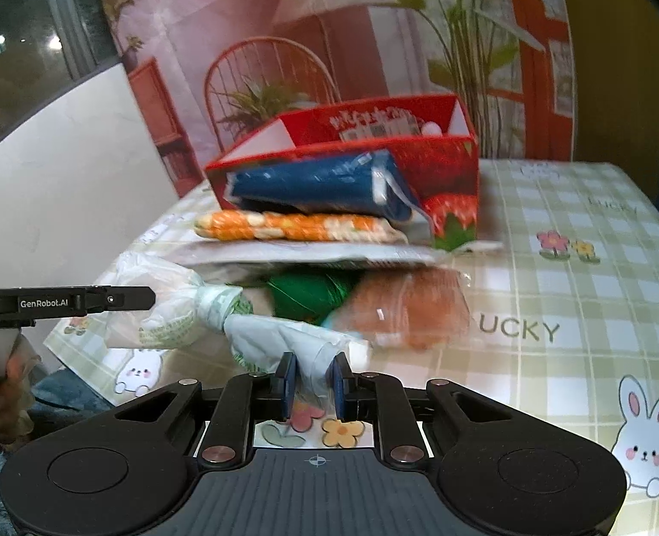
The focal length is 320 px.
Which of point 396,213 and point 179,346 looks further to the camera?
point 396,213

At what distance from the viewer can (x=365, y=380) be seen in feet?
0.315

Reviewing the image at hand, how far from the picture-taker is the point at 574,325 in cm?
21.4

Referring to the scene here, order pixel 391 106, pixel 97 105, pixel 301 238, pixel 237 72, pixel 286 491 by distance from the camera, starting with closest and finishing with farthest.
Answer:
pixel 286 491, pixel 301 238, pixel 391 106, pixel 237 72, pixel 97 105

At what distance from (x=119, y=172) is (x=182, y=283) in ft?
3.738

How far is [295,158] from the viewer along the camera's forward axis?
0.310 m

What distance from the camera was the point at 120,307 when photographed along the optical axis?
0.616 ft

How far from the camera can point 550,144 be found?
48.6 cm

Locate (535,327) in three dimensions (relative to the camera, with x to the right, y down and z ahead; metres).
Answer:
(0.175, 0.048, 0.228)

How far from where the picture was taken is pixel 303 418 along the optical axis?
0.222 meters

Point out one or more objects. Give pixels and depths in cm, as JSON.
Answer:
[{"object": "orange packet", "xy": [409, 311], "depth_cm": 22.1}, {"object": "flat white sheet", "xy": [329, 253], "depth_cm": 22.3}]

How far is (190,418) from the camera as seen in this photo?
7.2cm

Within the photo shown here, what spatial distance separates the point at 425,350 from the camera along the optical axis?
245 millimetres

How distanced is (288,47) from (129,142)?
798 millimetres

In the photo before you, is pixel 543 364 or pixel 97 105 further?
pixel 97 105

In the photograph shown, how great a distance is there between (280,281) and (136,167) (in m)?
1.138

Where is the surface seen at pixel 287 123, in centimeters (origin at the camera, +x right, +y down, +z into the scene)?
(-7.0, -25.2, 51.5)

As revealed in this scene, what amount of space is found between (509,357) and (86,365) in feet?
1.566
